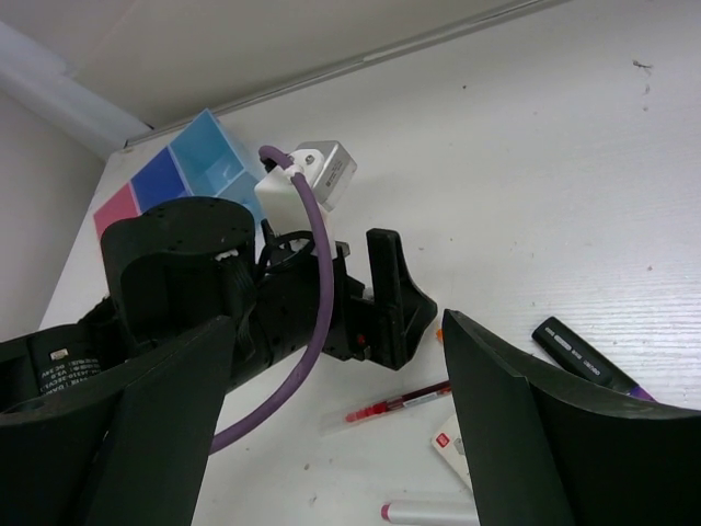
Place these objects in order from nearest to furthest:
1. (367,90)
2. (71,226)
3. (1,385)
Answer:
1. (1,385)
2. (367,90)
3. (71,226)

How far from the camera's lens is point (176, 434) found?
102 millimetres

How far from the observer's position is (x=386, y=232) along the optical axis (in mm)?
278

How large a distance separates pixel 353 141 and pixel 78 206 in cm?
63.1

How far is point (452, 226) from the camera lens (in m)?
0.42

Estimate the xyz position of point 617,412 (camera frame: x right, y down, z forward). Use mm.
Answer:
(39, 22, 63)

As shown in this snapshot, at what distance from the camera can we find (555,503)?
6.9cm

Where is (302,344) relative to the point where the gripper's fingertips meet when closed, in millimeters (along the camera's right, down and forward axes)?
(-28, 33, 141)

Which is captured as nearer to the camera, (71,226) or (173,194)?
(173,194)

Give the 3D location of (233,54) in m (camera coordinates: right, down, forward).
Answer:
(-0.184, -0.328, 0.665)

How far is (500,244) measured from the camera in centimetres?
38.8

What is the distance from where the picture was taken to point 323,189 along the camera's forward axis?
0.27m

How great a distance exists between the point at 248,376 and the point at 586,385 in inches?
8.26

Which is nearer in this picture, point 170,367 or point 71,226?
point 170,367

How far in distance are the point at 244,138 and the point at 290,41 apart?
15.5cm

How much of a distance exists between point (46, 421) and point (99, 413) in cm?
1.1

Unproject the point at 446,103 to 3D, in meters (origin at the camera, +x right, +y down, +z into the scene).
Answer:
(0.106, -0.185, 0.490)

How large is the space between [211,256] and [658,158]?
36.7cm

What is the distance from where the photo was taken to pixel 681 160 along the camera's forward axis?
348 millimetres

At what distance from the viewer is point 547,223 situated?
0.38m

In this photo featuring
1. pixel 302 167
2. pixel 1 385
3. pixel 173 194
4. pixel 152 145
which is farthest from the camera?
pixel 152 145

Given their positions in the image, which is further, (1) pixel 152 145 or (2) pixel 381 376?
(1) pixel 152 145

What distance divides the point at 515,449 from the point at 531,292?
0.30 meters

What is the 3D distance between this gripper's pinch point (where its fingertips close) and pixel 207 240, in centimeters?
8.7

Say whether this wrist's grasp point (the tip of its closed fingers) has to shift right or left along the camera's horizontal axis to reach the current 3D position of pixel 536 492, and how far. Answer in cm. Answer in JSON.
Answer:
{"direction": "right", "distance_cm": 3.8}

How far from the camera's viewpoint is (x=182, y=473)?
0.343 ft

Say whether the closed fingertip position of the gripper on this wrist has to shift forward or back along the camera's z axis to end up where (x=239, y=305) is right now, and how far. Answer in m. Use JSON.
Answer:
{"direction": "forward", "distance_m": 0.071}
